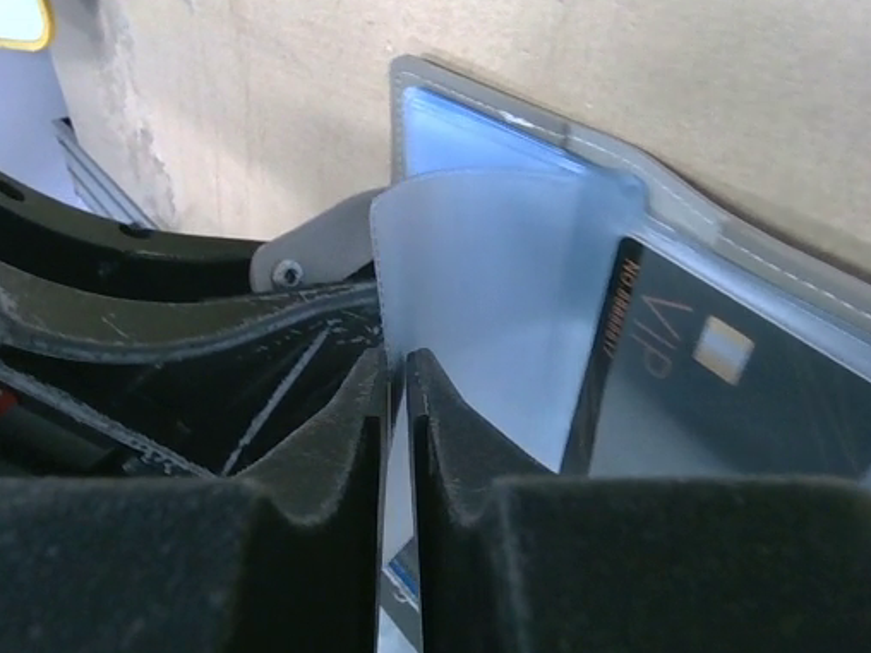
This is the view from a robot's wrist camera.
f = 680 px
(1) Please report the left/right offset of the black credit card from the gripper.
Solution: right: 0.061 meters
